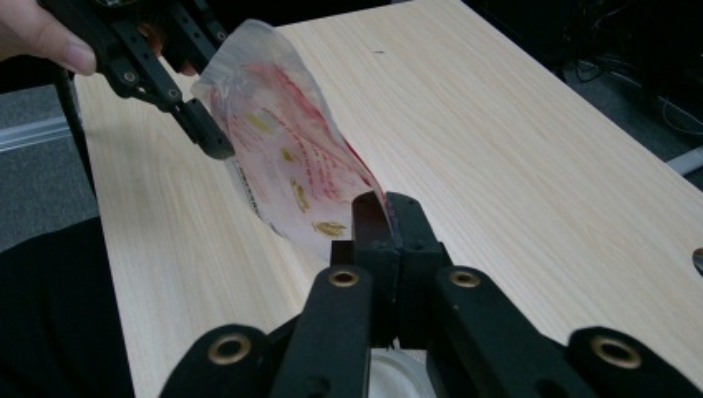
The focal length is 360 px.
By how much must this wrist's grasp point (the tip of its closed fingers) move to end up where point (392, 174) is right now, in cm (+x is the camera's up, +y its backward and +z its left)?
(3.2, -27.5, -3.5)

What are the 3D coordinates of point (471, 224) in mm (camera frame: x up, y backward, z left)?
(-26, -361, -121)

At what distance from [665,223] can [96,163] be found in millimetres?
599

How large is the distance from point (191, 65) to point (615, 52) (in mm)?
1951

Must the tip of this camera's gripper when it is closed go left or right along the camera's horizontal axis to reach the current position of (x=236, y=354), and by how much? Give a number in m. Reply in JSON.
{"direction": "left", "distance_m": 0.027}

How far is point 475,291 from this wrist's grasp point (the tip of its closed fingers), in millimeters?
48

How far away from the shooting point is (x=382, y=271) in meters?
0.080

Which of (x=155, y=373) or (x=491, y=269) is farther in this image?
(x=491, y=269)

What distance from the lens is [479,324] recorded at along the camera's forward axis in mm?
59

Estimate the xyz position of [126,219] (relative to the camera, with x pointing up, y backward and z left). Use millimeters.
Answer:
(-19, -329, 206)

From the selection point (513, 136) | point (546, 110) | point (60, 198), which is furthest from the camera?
point (60, 198)

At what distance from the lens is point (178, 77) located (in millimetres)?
441

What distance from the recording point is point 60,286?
35.1 cm

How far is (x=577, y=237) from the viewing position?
1.193 feet

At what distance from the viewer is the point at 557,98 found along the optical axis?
19.21 inches

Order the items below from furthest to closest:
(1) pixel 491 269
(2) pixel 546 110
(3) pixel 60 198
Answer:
(3) pixel 60 198
(2) pixel 546 110
(1) pixel 491 269

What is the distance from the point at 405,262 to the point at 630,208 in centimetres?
43.3

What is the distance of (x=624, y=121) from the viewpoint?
1.398 metres

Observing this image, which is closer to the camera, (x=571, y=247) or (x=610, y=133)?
(x=571, y=247)

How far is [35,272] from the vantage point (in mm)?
356

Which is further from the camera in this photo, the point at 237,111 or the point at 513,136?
the point at 513,136

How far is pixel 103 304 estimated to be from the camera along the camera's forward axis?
0.350 metres

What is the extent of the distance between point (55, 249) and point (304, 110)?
0.386m

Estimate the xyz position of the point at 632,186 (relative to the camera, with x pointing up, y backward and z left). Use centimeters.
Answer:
(1.4, -41.1, -32.3)

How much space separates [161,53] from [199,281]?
0.586ft

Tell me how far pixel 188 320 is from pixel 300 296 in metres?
0.090

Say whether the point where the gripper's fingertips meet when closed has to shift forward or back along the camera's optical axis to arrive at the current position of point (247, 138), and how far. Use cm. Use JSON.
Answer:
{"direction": "forward", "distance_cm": 7.8}
